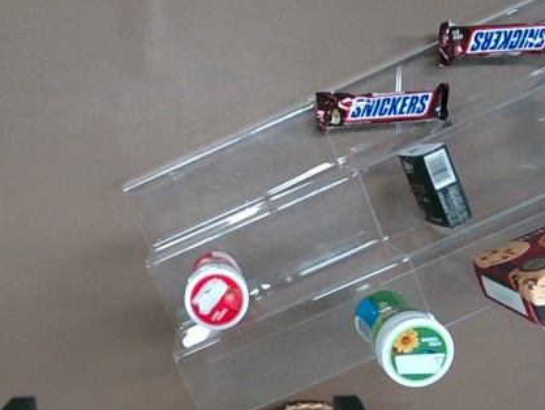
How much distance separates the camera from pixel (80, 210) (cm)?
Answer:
56.4 cm
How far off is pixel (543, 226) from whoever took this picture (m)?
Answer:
0.529 m
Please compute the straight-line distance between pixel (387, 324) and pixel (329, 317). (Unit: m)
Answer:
0.154 m
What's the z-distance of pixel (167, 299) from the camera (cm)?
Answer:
52.3 cm
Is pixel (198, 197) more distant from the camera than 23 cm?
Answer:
yes
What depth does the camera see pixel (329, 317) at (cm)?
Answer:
51.0 cm
